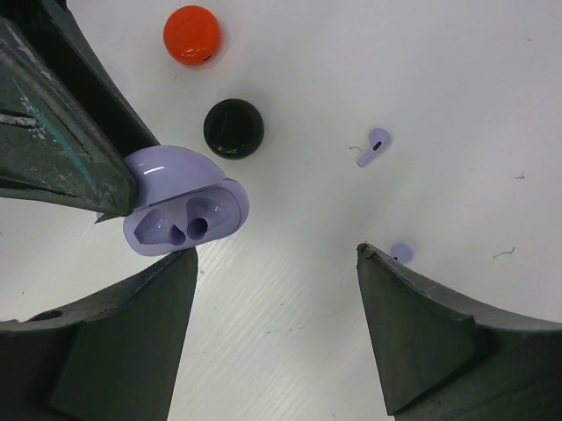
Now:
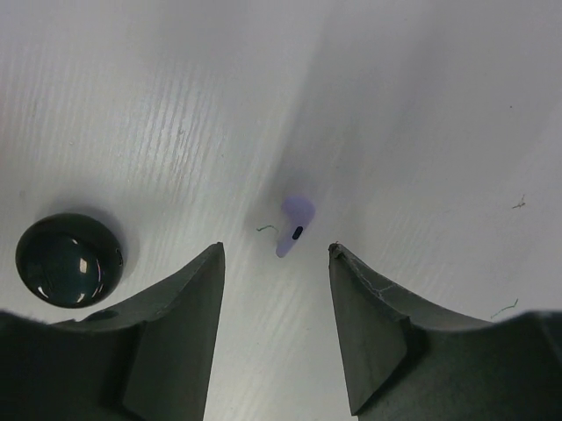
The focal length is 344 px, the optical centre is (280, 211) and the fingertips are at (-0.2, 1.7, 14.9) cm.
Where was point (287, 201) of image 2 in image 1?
[371, 132]
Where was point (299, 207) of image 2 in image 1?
[379, 136]
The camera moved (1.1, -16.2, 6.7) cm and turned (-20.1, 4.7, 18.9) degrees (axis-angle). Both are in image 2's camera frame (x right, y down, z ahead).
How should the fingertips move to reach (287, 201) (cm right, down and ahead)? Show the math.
Match in image 1: (371, 132)
Lens distortion: small
Without the rotation = (371, 132) rotated by (20.1, -4.7, -18.9) degrees = (298, -34)
Parallax in y = -34 - 201 = -235 px
Pixels from centre = -34 - 211 = -245 px
Depth = (focal length * move down - pixels from centre * move ahead) / parallax = (344 * (-16.2) - (-245) * 6.7) / (-235) = (-5572.8 - (-1641.5)) / (-235) = -3931.3 / (-235) = 16.7 cm
Right of the camera = (x - centre x) * depth / focal length = (287 - 280) * 16.7 / 344 = 0.3 cm
Down from the camera = (y - centre y) * depth / focal length = (201 - 211) * 16.7 / 344 = -0.5 cm
Offset = (right, down, depth) - fingertips = (0.3, -0.5, 16.7) - (-0.2, 1.7, 14.9) = (0.5, -2.2, 1.8) cm
Between the fingers? no
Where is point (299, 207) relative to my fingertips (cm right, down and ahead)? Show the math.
Match in image 1: (379, 136)
Lens distortion: small
Without the rotation = (379, 136) rotated by (20.1, -4.7, -18.9) degrees = (308, -32)
Parallax in y = -32 - 207 = -239 px
Pixels from centre = -32 - 211 = -243 px
Depth = (focal length * move down - pixels from centre * move ahead) / parallax = (344 * (-16.2) - (-243) * 6.7) / (-239) = (-5572.8 - (-1628.1)) / (-239) = -3944.7 / (-239) = 16.5 cm
Right of the camera = (x - centre x) * depth / focal length = (299 - 280) * 16.5 / 344 = 0.9 cm
Down from the camera = (y - centre y) * depth / focal length = (207 - 211) * 16.5 / 344 = -0.2 cm
Offset = (right, down, depth) - fingertips = (0.9, -0.2, 16.5) - (-0.2, 1.7, 14.9) = (1.1, -1.9, 1.6) cm
Between the fingers? no
